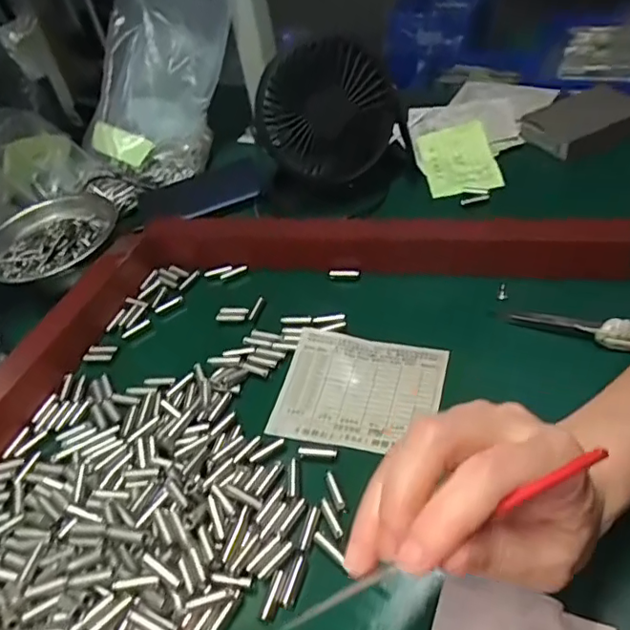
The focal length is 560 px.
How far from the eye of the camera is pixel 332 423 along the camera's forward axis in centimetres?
36.9

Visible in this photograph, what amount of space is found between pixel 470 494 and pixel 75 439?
30.7 centimetres

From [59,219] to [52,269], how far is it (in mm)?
75

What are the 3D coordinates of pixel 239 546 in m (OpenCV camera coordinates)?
(-0.043, 0.131, 0.316)

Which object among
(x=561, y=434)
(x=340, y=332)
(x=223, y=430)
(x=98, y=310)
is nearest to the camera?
(x=561, y=434)

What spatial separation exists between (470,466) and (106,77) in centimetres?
56.6

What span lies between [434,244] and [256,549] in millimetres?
252

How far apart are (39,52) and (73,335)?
1.508ft

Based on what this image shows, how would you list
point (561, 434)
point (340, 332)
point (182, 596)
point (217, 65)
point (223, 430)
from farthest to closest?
point (217, 65) > point (340, 332) > point (223, 430) > point (182, 596) > point (561, 434)

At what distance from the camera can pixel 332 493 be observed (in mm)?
328

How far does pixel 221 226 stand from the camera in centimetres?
47.8

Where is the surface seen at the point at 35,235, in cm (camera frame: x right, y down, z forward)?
(-26.5, -7.6, 52.8)

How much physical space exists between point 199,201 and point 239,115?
112 millimetres

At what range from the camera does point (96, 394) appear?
417mm

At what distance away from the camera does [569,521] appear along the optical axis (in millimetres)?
203

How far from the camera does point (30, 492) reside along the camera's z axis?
36.6 cm

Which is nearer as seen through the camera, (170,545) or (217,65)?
(170,545)

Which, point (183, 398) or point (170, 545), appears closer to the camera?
point (170, 545)

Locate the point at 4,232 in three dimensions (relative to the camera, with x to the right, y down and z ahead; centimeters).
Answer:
(-28.8, -7.6, 51.6)

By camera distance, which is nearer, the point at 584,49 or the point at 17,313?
the point at 17,313

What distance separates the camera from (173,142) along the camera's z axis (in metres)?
0.618

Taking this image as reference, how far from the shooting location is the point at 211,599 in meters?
0.290

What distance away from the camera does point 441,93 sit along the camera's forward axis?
5.080 ft
